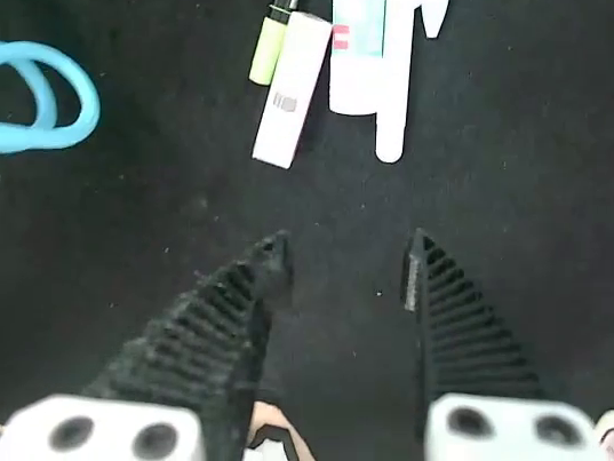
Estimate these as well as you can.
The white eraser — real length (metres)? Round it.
0.06
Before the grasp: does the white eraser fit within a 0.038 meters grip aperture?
Yes.
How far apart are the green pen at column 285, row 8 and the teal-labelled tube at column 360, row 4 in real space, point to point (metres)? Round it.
0.03
